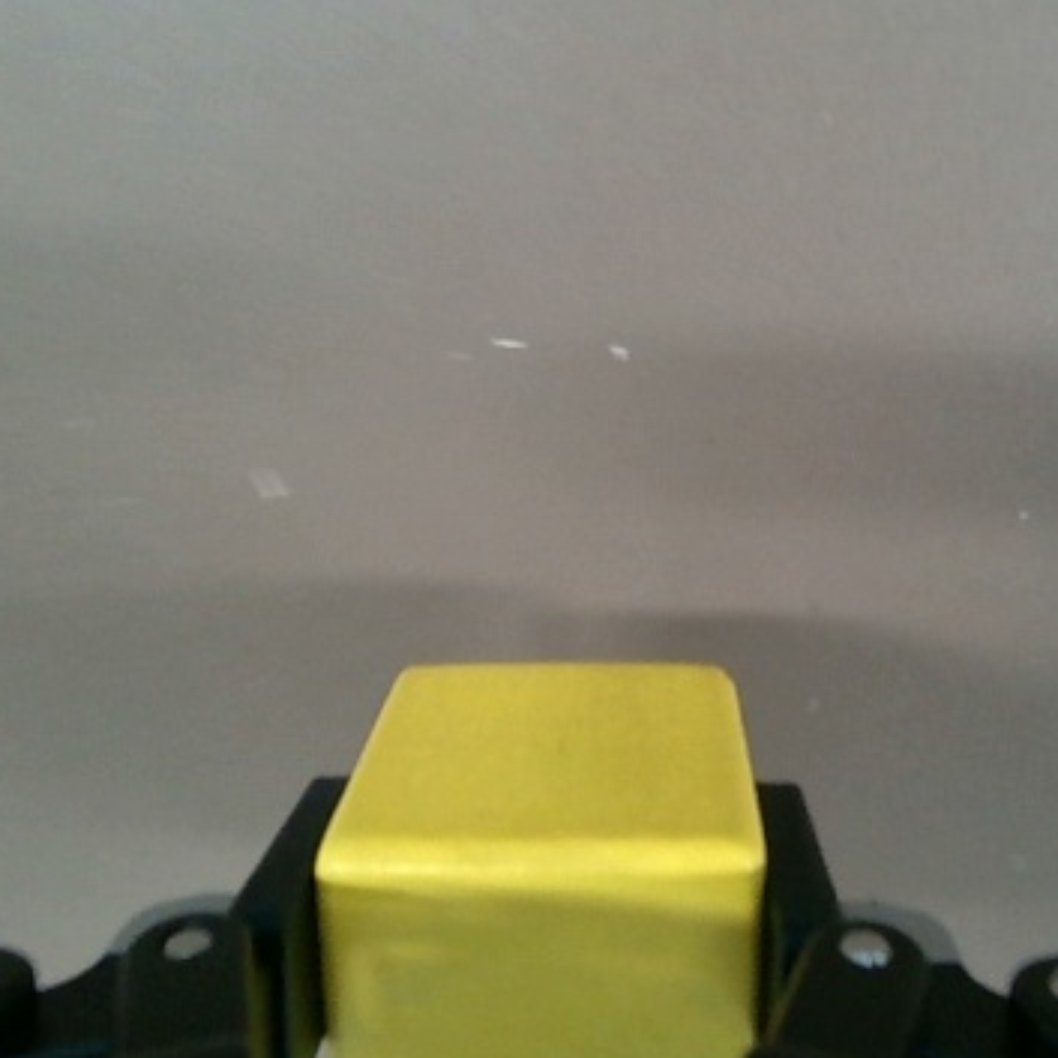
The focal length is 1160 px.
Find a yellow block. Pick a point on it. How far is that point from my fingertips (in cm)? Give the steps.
Where the fingertips would meet: pixel (563, 846), depth ≈ 16.4 cm
Yellow block: pixel (543, 855), depth ≈ 12.9 cm
Forward = object depth - fingertip depth = 12.9 - 16.4 = -3.5 cm
Right of the fingertips ≈ 0.0 cm
Down from the fingertips ≈ -1.2 cm
Total distance = √(forward² + right² + down²) = √((-3.5)² + 0.0² + (-1.2)²) = 3.7 cm
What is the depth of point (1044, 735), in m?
0.236
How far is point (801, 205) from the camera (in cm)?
21.0
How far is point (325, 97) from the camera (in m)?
0.207
